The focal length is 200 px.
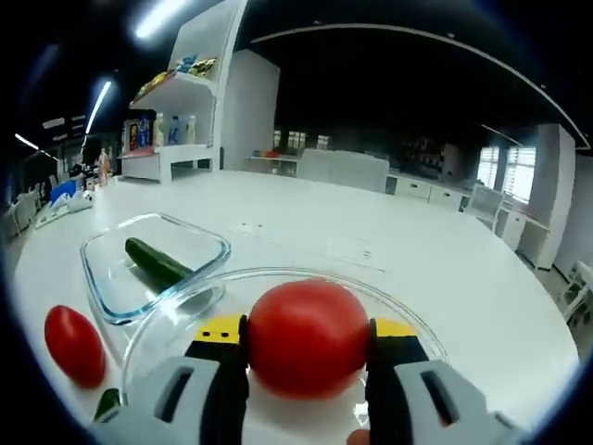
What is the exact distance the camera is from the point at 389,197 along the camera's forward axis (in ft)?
2.58

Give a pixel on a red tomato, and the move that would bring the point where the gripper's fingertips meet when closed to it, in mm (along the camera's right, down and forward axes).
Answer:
(309, 336), offset (-10, -7, -54)

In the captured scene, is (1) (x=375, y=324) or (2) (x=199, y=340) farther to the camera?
(1) (x=375, y=324)

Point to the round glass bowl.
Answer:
[387,304]

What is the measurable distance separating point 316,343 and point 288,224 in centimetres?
33.3

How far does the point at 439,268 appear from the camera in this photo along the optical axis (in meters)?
0.28

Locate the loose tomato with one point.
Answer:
(74,344)

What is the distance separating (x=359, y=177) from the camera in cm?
89.7

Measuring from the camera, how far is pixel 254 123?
285.9 centimetres

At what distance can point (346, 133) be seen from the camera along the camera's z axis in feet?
10.62

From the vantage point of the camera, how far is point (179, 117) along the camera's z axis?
0.91 m

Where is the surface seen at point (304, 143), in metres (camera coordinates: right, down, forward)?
(-0.030, -1.550, 3.526)

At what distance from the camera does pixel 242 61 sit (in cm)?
208.1

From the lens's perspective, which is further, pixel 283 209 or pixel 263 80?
pixel 263 80

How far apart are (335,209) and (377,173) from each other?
45.2 centimetres

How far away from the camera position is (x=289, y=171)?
2632 mm

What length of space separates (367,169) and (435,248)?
614mm

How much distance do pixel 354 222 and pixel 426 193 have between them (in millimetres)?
1934

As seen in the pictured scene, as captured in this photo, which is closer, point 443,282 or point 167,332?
point 167,332

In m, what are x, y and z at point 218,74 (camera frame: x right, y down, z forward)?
(-0.501, -0.853, 0.784)
